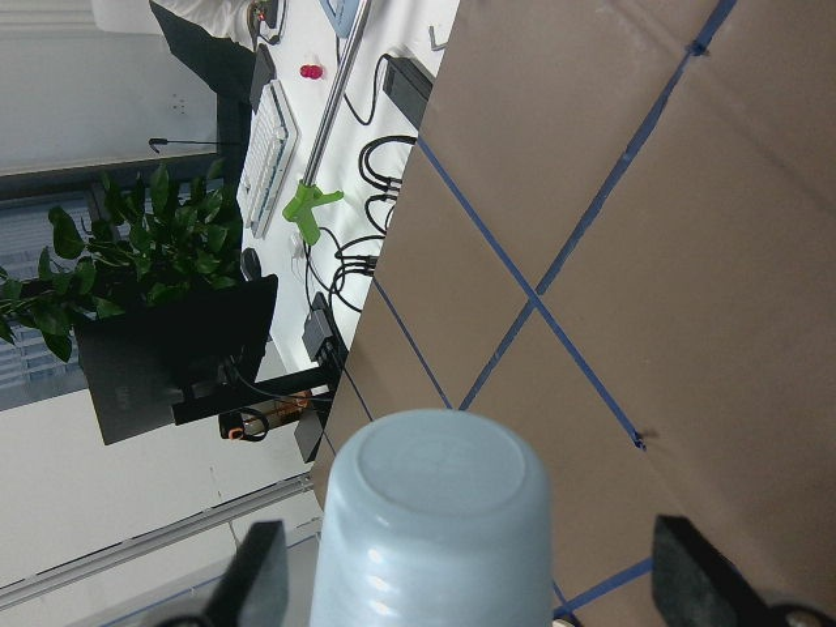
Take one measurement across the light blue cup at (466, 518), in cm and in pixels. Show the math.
True size: about 5.6 cm
Endpoints: (324, 518), (549, 518)
Apparent size = 549 - 324 = 225 px
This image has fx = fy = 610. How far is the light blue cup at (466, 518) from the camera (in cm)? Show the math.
Distance = focal length * true size / apparent size = 610 * 5.6 / 225 = 15.2 cm
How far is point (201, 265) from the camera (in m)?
2.834
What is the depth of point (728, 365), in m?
0.417
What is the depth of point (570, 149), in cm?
49.2
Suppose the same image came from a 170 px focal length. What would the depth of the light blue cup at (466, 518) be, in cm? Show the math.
Distance = focal length * true size / apparent size = 170 * 5.6 / 225 = 4.2 cm
